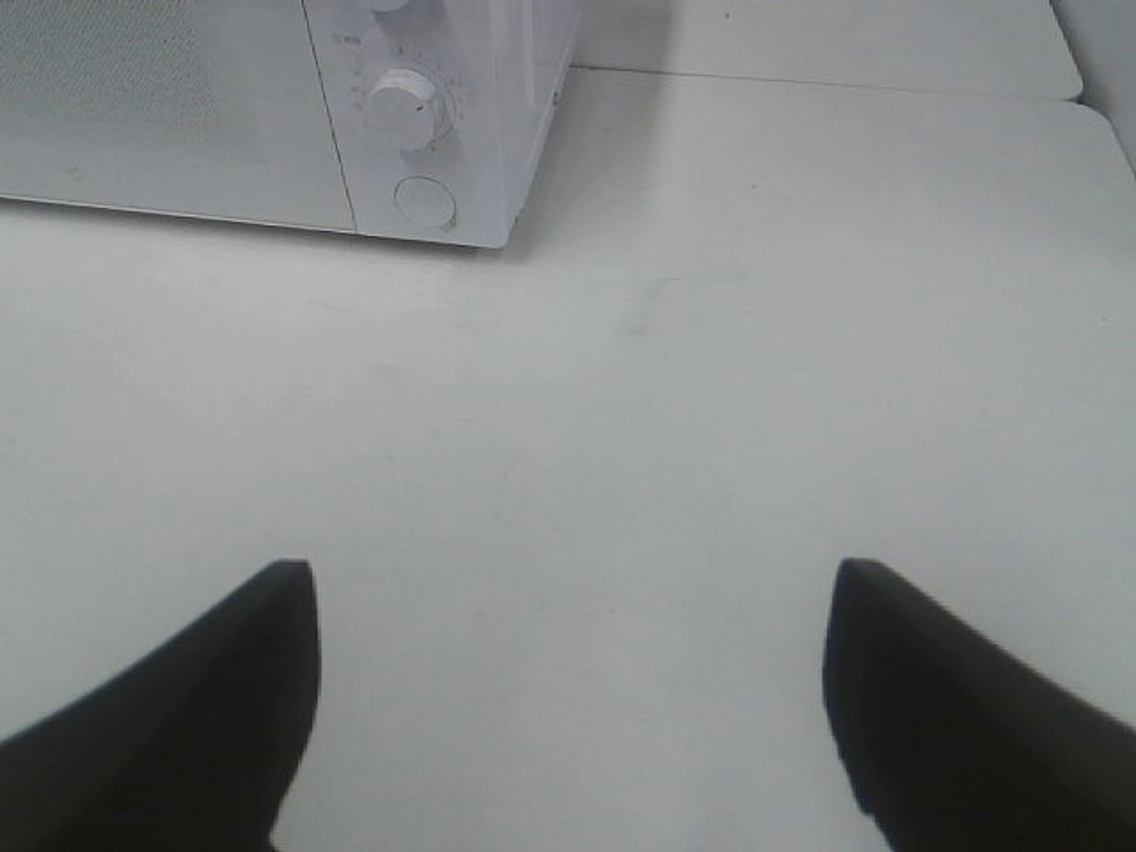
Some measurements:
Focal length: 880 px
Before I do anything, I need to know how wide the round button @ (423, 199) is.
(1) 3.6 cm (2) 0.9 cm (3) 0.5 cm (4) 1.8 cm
(1)
